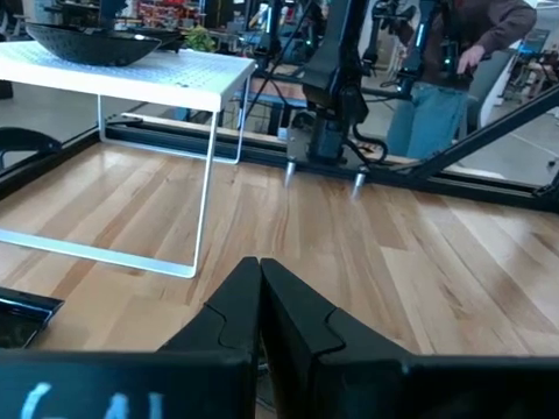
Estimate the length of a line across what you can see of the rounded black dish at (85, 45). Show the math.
Real size ≈ 8.9 cm
Edge pixels: (37, 41), (151, 51)
Size in the image = √((151 − 37)² + (51 − 41)²) = 114 px
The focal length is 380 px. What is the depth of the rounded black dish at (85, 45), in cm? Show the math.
Depth = focal length × real size ÷ size in the image = 380 × 8.9 ÷ 114 = 29.7 cm
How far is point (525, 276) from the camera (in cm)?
39.6
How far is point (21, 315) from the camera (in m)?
0.255
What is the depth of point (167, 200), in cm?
45.1
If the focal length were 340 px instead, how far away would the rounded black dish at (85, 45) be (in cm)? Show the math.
Depth = focal length × real size ÷ size in the image = 340 × 8.9 ÷ 114 = 26.5 cm
